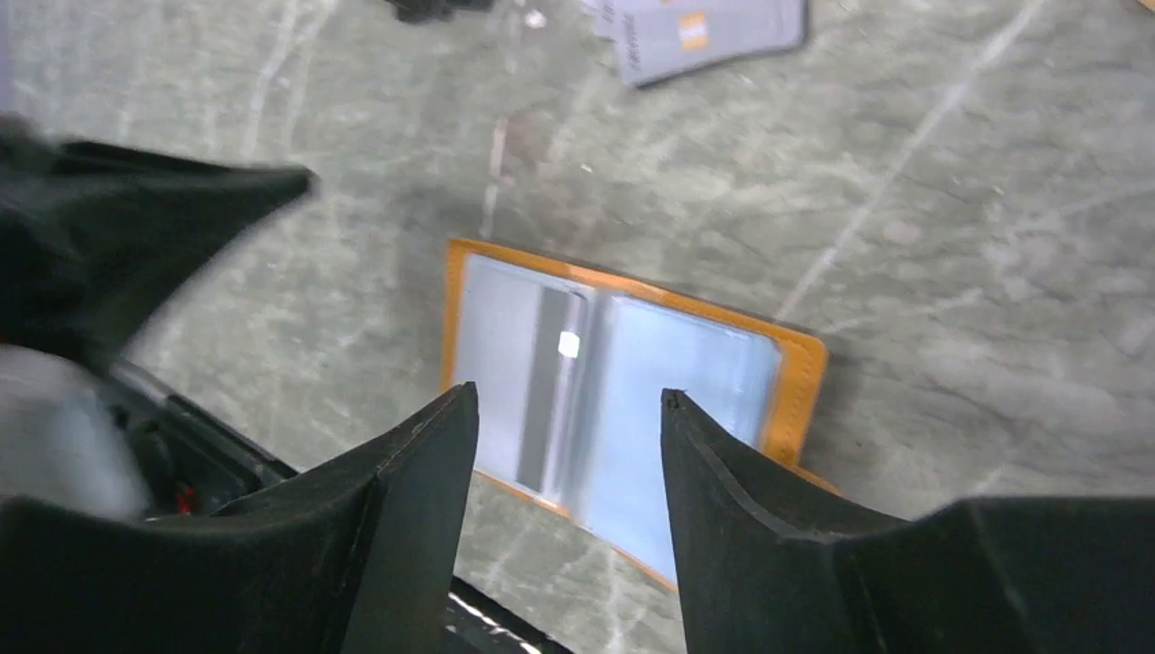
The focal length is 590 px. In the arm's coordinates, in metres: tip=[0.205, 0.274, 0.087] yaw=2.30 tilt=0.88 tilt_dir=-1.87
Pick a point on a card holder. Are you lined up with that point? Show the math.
Card holder: at (571, 339)
Spot straight below the gripper: (673, 355)
Error right in the picture ≈ -0.041 m
Error up in the picture ≈ 0.002 m
Picture right, in the arm's axes = (cos(yaw), sin(yaw)) = (cos(2.30), sin(2.30)) = (-0.666, 0.746)
Picture up, in the arm's axes = (-sin(yaw), cos(yaw)) = (-0.746, -0.666)
Move = error right × picture right + error up × picture up = -0.041 × (-0.666, 0.746) + 0.002 × (-0.746, -0.666) = (0.026, -0.032) m
Target = tip + move = (0.205, 0.274) + (0.026, -0.032) = (0.231, 0.242) m
Length of the move = √(0.026² + (-0.032)²) = 0.041 m
Lined up (within 0.02 m)? 0.041 ≥ 0.02, so no
